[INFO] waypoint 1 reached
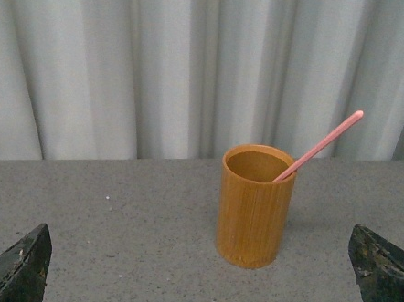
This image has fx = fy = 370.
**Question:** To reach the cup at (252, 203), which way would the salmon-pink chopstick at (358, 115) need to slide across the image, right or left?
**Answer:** left

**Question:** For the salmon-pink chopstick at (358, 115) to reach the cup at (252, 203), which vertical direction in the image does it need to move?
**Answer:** down

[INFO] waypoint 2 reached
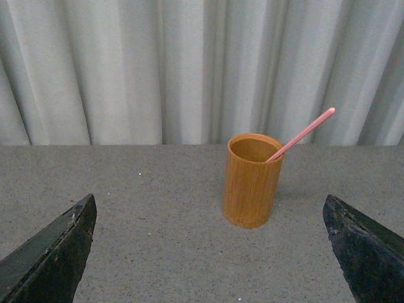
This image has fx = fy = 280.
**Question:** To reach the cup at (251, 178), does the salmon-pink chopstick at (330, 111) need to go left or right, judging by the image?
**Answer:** left

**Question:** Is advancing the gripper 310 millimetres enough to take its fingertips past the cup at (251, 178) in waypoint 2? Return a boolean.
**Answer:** true

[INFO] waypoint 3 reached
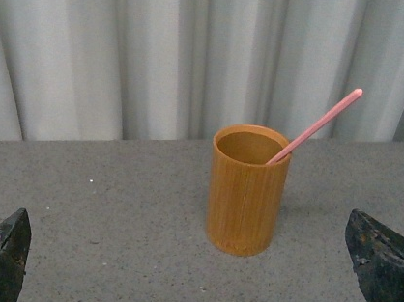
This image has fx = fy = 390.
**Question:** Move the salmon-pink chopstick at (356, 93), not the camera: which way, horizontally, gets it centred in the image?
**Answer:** left

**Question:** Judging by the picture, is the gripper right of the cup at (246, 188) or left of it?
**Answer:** left

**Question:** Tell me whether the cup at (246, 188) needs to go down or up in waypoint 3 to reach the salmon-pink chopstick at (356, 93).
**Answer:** up

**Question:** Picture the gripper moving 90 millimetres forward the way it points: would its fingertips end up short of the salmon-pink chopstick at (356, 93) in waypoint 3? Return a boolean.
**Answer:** true

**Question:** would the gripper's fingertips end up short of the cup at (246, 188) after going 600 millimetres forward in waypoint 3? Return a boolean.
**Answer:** false

